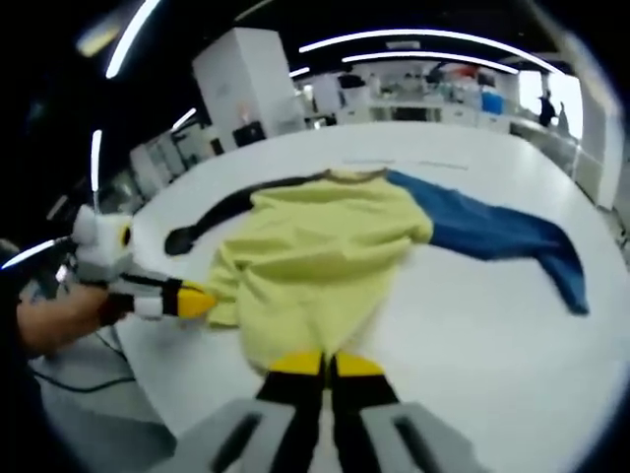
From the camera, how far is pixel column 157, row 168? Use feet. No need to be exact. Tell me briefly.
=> It's about 13 feet away.
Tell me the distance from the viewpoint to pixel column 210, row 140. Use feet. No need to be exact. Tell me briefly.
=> Depth: 9 feet.
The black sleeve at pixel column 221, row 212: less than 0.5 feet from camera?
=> no
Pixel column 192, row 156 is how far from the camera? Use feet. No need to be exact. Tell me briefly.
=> Roughly 15 feet.
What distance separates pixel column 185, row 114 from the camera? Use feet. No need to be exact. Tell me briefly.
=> 12 feet or so.
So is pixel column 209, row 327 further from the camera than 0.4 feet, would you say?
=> yes
